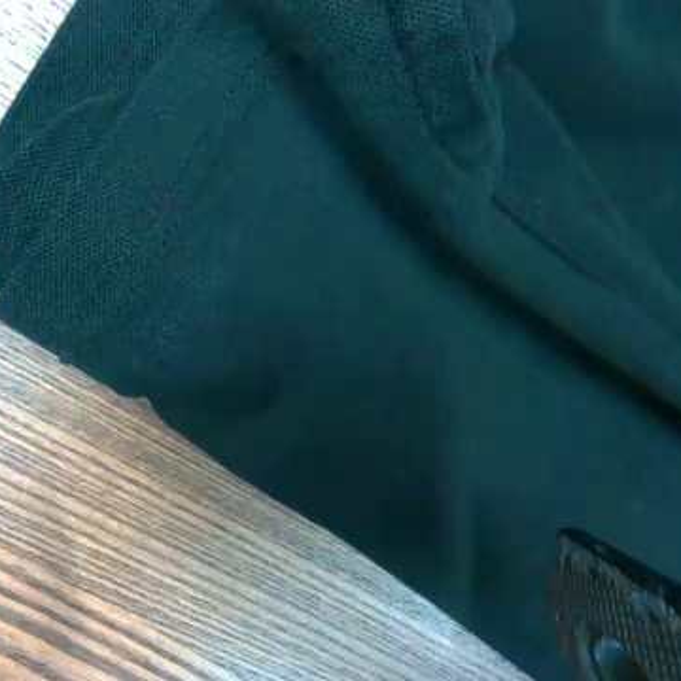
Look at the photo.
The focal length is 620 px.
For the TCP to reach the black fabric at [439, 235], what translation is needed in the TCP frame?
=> 4.6 centimeters right, then 2.9 centimeters up, then 7.6 centimeters forward
